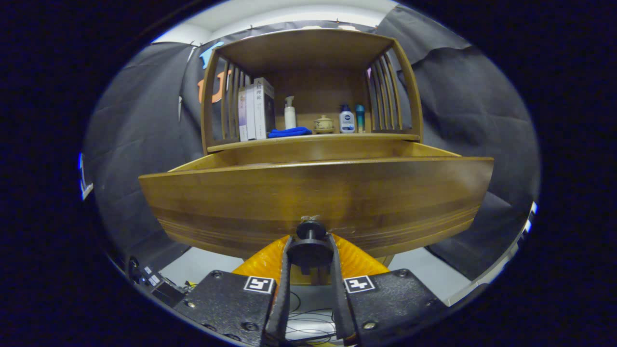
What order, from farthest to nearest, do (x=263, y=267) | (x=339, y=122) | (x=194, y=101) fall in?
(x=194, y=101) → (x=339, y=122) → (x=263, y=267)

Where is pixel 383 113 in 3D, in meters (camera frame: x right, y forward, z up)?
(0.252, 0.470, 0.257)

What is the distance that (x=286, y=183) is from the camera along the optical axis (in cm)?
13.0

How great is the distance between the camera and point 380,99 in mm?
472

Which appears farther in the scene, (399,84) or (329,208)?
(399,84)

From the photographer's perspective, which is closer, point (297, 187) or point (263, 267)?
point (263, 267)

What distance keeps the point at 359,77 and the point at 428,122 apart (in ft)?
1.675

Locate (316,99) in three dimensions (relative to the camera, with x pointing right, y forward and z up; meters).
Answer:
(0.016, 0.588, 0.376)

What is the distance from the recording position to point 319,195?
13.3cm

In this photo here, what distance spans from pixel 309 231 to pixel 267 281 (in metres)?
0.069

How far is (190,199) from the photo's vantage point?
13.7cm

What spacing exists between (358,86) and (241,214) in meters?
0.718

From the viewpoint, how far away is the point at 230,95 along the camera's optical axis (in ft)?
1.310

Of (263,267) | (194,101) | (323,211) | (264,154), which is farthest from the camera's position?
(194,101)

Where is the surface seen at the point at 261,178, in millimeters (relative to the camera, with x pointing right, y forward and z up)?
(-44, 129, -2)

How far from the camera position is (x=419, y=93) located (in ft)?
2.086

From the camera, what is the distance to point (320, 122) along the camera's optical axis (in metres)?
0.555

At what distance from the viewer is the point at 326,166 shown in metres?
0.125

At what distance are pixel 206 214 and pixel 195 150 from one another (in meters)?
1.049

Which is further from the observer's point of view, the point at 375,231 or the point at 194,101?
the point at 194,101

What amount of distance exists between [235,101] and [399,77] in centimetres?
104.8

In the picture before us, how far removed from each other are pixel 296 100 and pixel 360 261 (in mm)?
675

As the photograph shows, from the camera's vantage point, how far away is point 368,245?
150 mm
